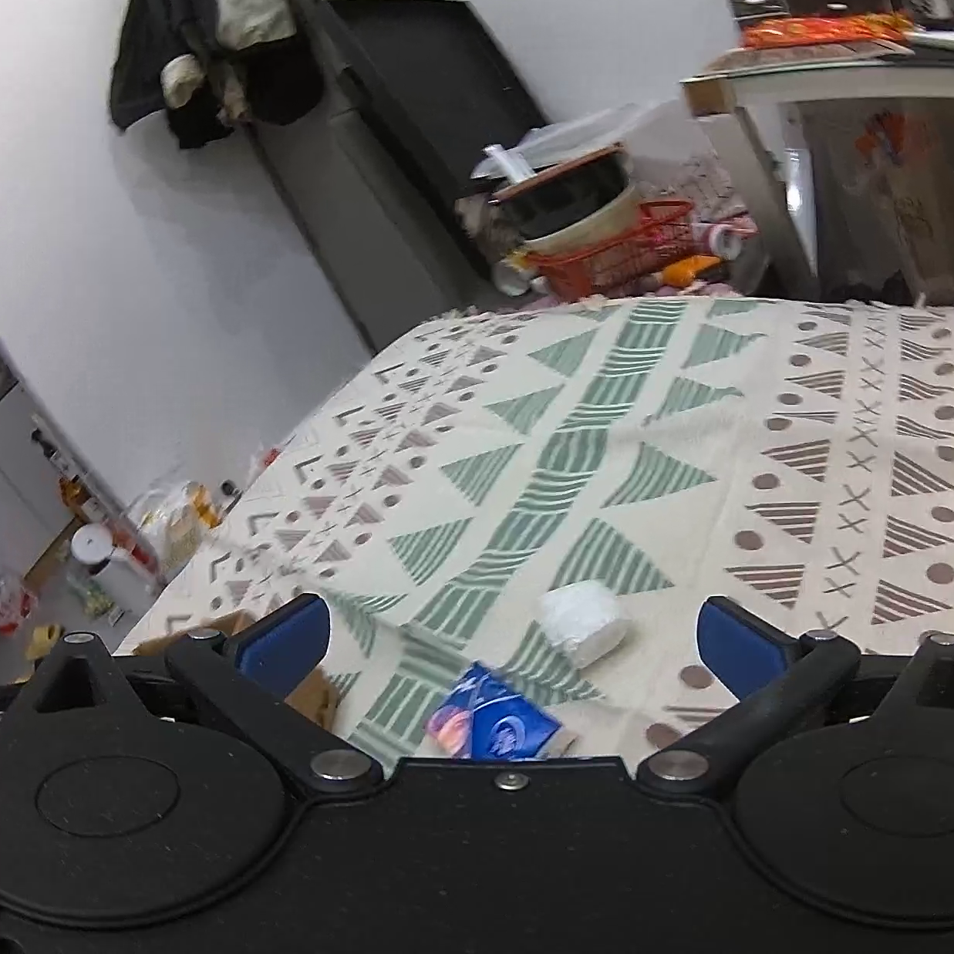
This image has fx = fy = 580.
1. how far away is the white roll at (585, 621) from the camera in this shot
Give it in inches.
Looks like 11.5 in.
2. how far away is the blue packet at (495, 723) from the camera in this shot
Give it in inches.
Looks like 10.6 in.
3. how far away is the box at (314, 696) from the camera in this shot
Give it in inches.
Looks like 13.1 in.
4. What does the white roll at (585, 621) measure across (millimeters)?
43 mm wide.
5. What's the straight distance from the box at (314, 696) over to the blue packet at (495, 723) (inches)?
Just about 5.3 in.
